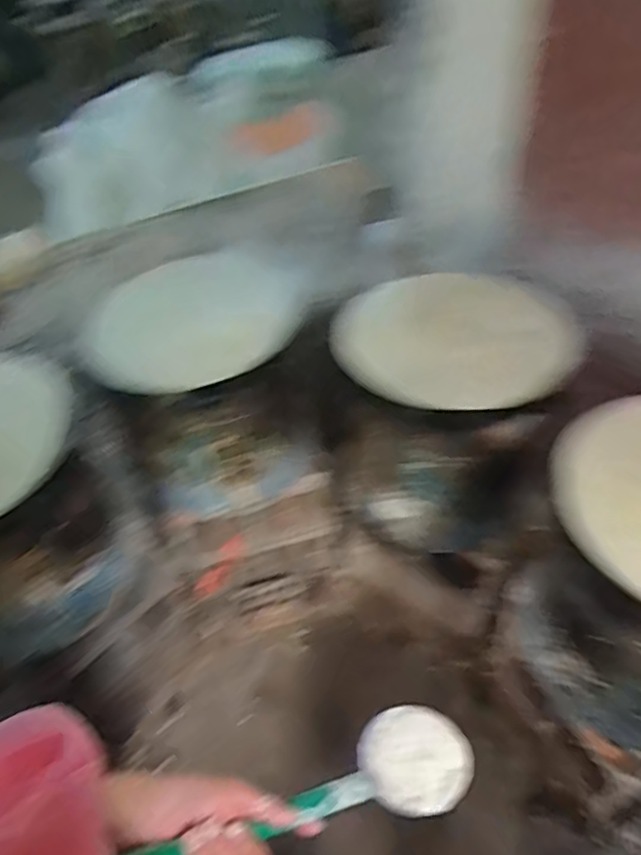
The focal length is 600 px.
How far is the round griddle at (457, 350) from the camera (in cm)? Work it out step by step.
Edges: (328, 341), (586, 342)
Physical span ~ 44.2 cm
Apparent span = sqrt((586 - 328)**2 + (342 - 341)**2) = 258 px
Depth = focal length * physical span / apparent span = 600 * 44.2 / 258 = 102.8 cm
